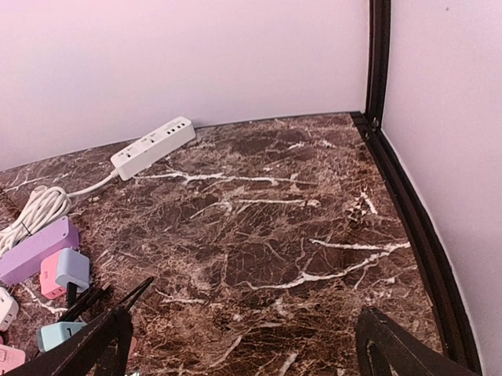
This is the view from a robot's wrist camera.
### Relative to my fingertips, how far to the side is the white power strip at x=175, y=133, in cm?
Left 12 centimeters.

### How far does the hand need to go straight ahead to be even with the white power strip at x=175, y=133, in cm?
39 centimeters.

